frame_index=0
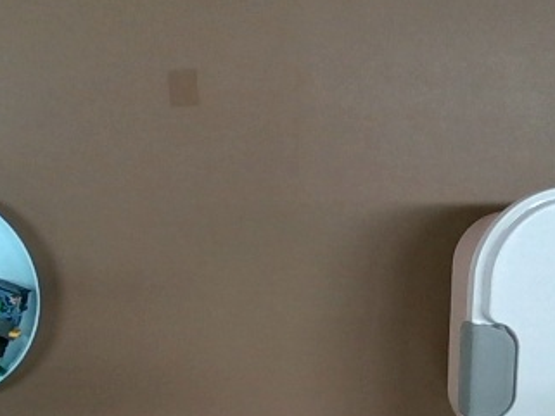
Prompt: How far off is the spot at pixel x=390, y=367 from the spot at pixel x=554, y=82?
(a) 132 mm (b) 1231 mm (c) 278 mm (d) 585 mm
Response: c

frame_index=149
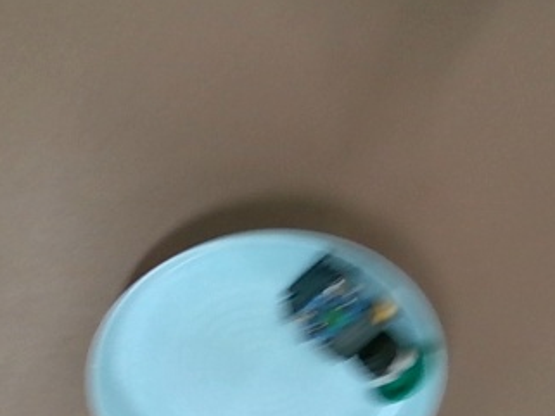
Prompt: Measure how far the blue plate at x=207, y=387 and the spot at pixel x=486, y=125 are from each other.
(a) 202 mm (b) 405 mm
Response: a

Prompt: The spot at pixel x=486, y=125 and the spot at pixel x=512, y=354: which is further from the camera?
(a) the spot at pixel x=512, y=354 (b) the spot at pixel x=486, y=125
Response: a

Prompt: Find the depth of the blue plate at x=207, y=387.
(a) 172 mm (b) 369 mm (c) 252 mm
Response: b

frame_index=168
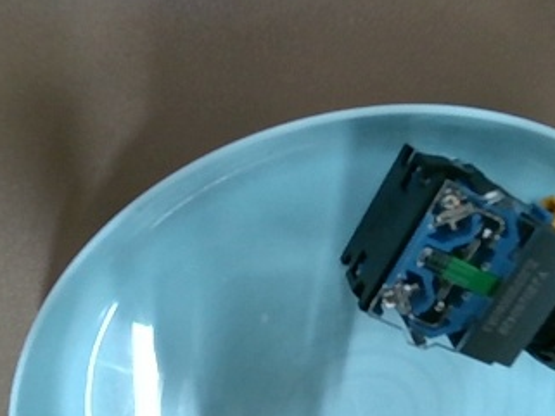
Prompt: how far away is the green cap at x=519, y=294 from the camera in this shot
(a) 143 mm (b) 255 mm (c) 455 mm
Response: a

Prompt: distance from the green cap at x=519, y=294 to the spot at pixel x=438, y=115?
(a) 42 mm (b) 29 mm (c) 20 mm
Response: a

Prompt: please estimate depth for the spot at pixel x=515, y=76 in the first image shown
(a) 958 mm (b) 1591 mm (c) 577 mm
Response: c

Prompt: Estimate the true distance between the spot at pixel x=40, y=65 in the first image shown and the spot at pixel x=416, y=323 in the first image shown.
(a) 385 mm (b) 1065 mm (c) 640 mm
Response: a

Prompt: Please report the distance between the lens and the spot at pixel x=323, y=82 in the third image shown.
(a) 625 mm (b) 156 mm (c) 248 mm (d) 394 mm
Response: b

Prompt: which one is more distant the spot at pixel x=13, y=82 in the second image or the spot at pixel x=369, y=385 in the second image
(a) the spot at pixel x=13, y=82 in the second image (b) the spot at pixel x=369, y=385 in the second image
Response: b

